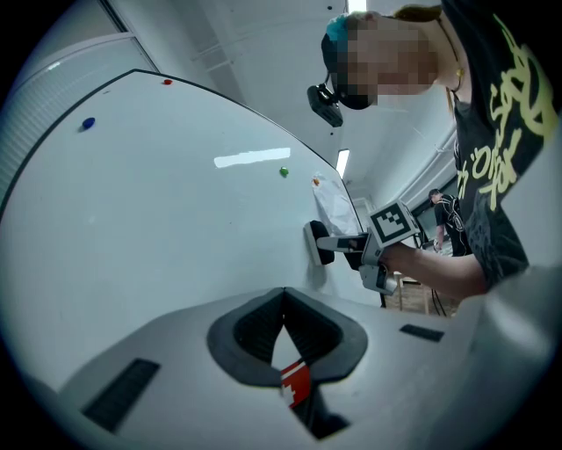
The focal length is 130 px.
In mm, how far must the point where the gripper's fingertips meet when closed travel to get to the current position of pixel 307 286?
183

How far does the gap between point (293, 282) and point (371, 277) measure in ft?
0.50

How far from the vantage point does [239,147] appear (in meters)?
0.30

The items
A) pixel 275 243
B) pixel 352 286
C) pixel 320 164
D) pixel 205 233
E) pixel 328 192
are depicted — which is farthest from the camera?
pixel 320 164

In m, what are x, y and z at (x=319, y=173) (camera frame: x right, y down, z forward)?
(0.170, -0.235, 0.571)

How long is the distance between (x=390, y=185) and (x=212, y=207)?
3556 millimetres

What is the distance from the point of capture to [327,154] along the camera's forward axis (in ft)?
8.31

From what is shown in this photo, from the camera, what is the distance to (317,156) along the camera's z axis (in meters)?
0.70

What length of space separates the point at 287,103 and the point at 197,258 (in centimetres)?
243.1

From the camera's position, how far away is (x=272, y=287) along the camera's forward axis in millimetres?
216

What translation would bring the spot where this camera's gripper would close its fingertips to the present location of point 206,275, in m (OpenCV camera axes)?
(-0.108, 0.014, 0.048)

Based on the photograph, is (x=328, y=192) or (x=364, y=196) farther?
(x=364, y=196)

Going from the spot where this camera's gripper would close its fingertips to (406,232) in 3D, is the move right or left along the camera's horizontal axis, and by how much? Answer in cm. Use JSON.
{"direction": "right", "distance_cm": 19.3}

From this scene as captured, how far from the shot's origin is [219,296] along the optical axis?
6.19 inches

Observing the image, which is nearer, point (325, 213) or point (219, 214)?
point (219, 214)

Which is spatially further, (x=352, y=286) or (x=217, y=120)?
(x=352, y=286)

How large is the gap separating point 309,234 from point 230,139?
0.31 meters

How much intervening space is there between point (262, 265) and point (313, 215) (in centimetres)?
23.5

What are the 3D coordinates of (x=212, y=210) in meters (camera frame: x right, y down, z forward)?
(-0.111, -0.024, 0.200)

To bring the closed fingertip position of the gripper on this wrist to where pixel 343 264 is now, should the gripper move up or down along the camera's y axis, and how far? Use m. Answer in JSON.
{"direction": "down", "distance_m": 0.079}

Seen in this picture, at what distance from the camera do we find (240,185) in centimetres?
25.6

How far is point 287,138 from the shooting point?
0.53m

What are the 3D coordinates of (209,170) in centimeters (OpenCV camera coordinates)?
(-13.5, -10.1, 22.1)

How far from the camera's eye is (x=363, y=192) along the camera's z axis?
11.063 ft

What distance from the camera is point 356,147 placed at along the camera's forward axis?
232.3 cm

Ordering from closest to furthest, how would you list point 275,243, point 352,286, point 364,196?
point 275,243, point 352,286, point 364,196

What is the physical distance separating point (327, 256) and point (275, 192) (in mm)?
194
